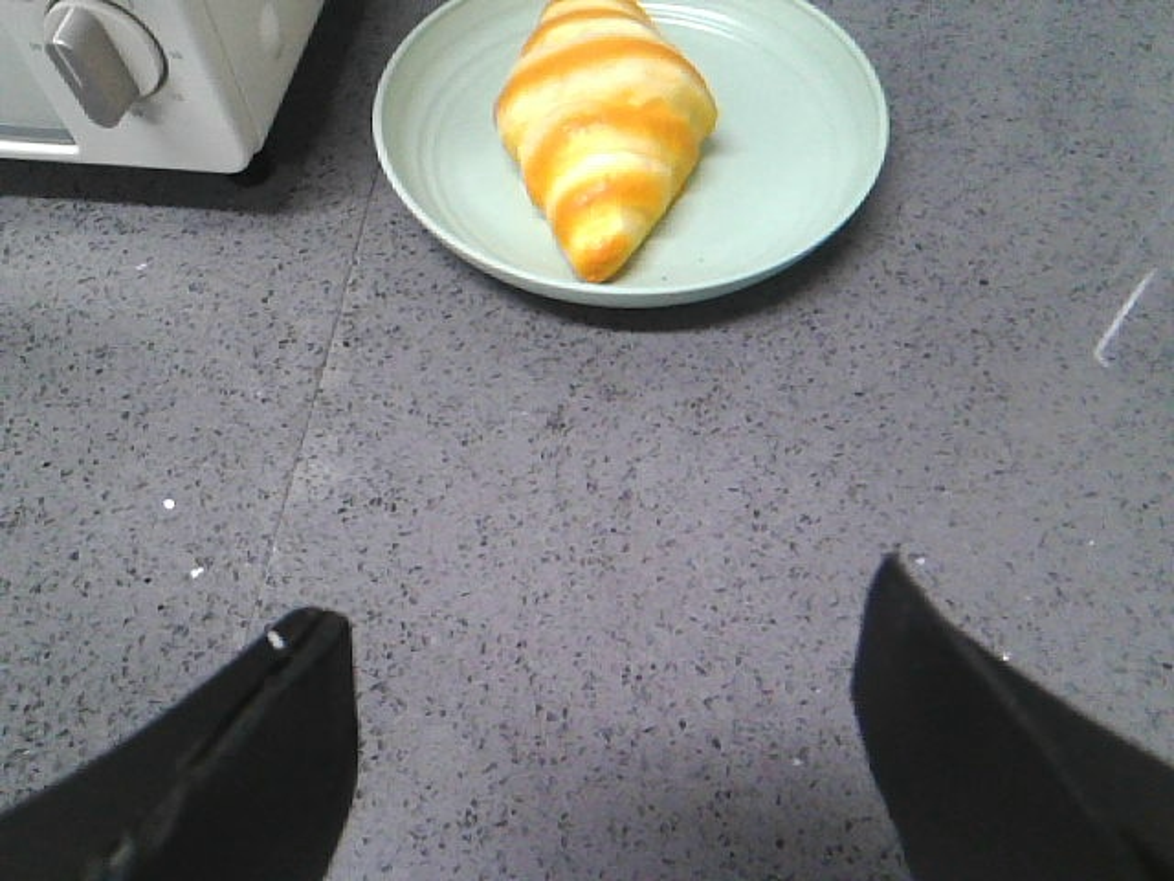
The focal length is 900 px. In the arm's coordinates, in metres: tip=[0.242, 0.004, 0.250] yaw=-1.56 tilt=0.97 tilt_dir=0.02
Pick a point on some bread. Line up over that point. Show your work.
Bread: at (606, 114)
Where the gripper would land: (616, 862)
Error right in the image ~ 0.006 m
Error up in the image ~ 0.232 m
Image right, in the arm's axes = (cos(yaw), sin(yaw)) = (cos(-1.56), sin(-1.56)) = (0.011, -1.000)
Image up, in the arm's axes = (-sin(yaw), cos(yaw)) = (1.000, 0.011)
Move = error right * image right + error up * image up = 0.006 * (0.011, -1.000) + 0.232 * (1.000, 0.011) = (0.232, -0.003) m
Target = tip + move = (0.242, 0.004) + (0.232, -0.003) = (0.474, 0.001) m
Length of the move = sqrt(0.232**2 + (-0.003)**2) = 0.232 m
Lined up already (within 0.02 m)? 0.232 >= 0.02, so no
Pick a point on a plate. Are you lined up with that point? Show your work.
Plate: at (793, 156)
Where the gripper would land: (616, 862)
Error right in the image ~ 0.081 m
Error up in the image ~ 0.252 m
Image right, in the arm's axes = (cos(yaw), sin(yaw)) = (cos(-1.56), sin(-1.56)) = (0.011, -1.000)
Image up, in the arm's axes = (-sin(yaw), cos(yaw)) = (1.000, 0.011)
Move = error right * image right + error up * image up = 0.081 * (0.011, -1.000) + 0.252 * (1.000, 0.011) = (0.253, -0.078) m
Target = tip + move = (0.242, 0.004) + (0.253, -0.078) = (0.495, -0.074) m
Length of the move = sqrt(0.253**2 + (-0.078)**2) = 0.265 m
Lined up (within 0.02 m)? 0.265 >= 0.02, so no
